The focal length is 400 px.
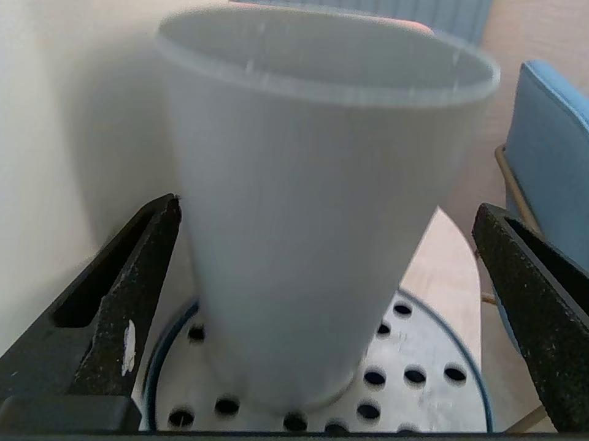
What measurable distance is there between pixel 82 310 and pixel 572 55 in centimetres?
127.4

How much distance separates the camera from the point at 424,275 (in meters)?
0.282

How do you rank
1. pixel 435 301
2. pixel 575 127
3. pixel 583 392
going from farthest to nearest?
pixel 575 127, pixel 435 301, pixel 583 392

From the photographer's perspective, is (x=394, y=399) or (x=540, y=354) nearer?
(x=540, y=354)

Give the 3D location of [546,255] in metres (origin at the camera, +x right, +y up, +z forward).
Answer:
(0.066, -0.009, 0.104)

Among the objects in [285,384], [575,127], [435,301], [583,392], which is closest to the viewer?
[583,392]

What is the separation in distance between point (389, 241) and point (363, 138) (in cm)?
3.5

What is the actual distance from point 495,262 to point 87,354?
0.107m

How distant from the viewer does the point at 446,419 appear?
0.139m

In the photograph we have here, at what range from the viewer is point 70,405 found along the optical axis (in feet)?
0.206

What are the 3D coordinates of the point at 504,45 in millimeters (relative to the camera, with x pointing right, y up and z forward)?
(548, 459, 1043)

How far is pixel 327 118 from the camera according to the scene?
7.5cm

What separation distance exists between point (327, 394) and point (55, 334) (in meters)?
0.100

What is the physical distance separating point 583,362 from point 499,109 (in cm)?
116.3

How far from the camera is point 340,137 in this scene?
78 mm

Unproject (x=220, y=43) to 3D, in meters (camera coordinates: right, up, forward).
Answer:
(-0.021, 0.051, 0.115)

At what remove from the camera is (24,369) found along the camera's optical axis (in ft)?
0.234

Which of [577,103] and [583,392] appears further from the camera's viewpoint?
[577,103]

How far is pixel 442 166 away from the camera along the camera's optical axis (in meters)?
0.094

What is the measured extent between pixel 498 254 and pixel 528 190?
2.600 feet

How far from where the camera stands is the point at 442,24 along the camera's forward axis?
1.068m

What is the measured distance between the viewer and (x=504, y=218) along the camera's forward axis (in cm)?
11.8

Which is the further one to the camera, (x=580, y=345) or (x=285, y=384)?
(x=285, y=384)
